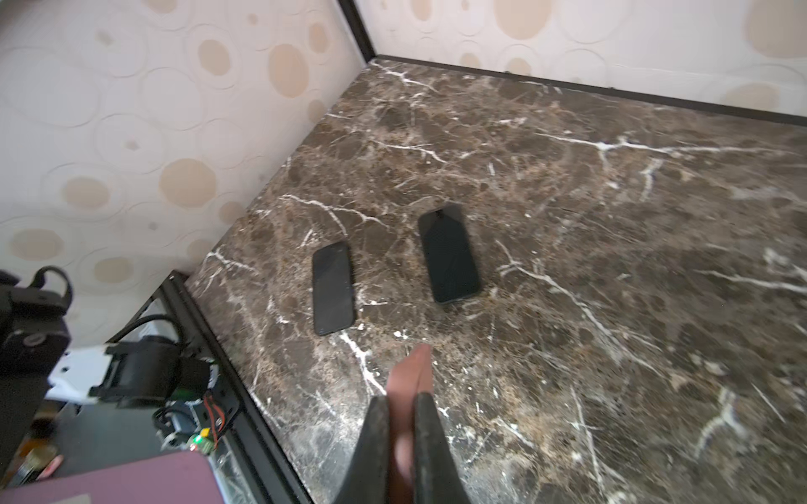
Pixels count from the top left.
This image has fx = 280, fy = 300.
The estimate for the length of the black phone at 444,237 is 14.6cm.
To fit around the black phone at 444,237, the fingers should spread 6.9cm.
